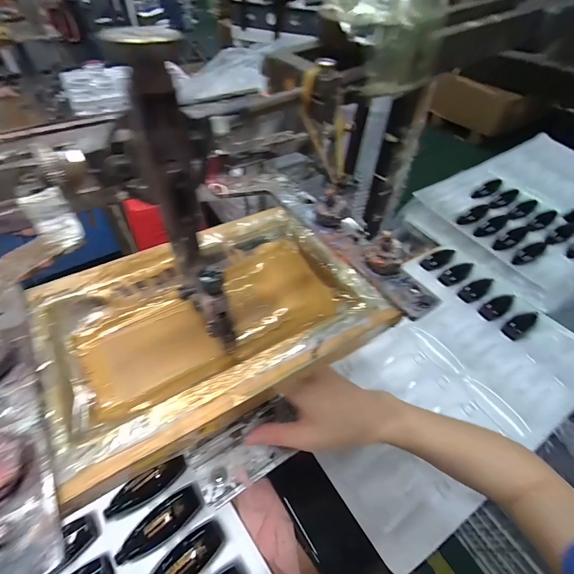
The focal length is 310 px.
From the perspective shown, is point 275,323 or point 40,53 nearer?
point 275,323

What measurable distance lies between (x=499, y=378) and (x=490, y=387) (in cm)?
2.6

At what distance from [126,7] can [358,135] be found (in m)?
1.690

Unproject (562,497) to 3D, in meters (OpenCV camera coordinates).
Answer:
(0.266, 0.203, 0.292)

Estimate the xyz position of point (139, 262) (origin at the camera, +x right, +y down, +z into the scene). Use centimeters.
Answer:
(-12.2, -2.0, 25.7)

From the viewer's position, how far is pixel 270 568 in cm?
35.3

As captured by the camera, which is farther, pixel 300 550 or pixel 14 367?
pixel 300 550

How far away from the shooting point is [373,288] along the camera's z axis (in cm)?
24.5

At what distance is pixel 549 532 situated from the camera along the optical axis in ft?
0.909

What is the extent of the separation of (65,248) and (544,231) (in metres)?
0.903

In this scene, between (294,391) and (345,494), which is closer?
(294,391)

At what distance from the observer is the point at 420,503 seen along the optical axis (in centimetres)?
38.7

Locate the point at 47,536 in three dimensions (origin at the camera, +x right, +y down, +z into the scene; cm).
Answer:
(-10.7, 11.2, 13.2)

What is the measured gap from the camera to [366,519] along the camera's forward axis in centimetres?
37.4

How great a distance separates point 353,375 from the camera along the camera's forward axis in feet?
1.649

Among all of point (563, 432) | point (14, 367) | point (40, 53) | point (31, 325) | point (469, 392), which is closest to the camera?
point (14, 367)

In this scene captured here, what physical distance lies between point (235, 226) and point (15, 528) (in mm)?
240

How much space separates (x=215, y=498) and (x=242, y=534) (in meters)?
0.132

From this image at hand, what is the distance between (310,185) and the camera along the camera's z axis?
479 millimetres

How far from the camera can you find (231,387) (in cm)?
18.8

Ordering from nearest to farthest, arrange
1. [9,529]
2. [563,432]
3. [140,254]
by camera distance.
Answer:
[9,529]
[140,254]
[563,432]

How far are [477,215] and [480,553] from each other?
1.141 meters

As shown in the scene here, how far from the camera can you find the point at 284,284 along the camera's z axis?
27.5cm
